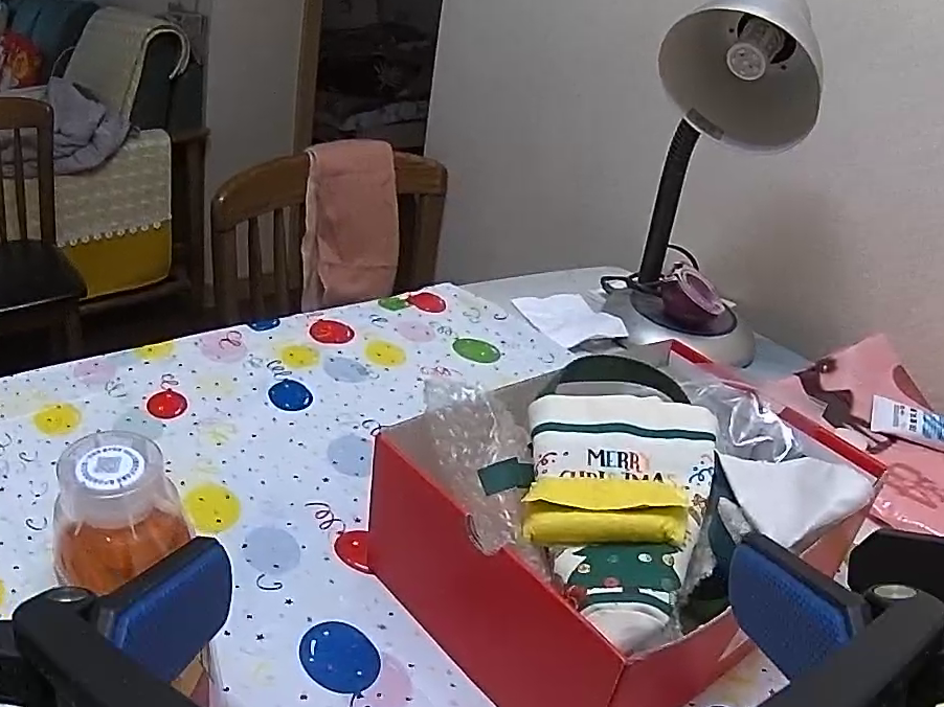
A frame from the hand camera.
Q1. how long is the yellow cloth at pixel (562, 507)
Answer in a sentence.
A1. The span of the yellow cloth at pixel (562, 507) along its longest direction is 8.5 cm.

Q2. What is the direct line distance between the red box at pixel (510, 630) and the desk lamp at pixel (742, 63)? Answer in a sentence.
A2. The actual distance between the red box at pixel (510, 630) and the desk lamp at pixel (742, 63) is close to 47.3 cm.

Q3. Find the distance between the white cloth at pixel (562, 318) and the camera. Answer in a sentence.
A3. The estimated depth of the white cloth at pixel (562, 318) from the camera is 83.3 cm.

